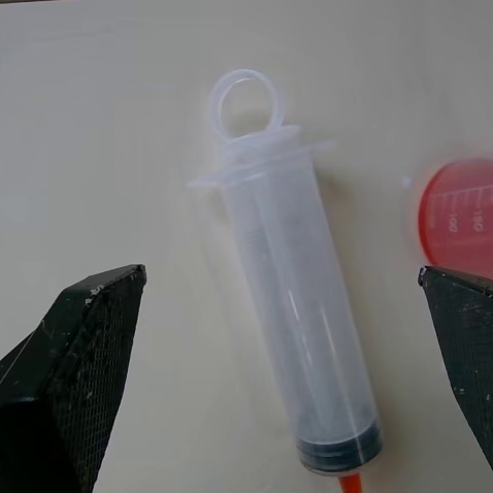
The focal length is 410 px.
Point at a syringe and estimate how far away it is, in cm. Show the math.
Pixel: (288, 329)
Endpoints: (220, 78), (374, 456)
Span in pixels = sqrt((374 - 220)^2 + (456 - 78)^2) = 408 px
Physical span: about 16.8 cm
Depth = focal length * physical span / span in pixels = 410 * 16.8 / 408 = 16.9 cm
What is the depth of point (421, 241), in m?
0.192
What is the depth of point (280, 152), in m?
0.172
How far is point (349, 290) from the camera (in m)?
0.180
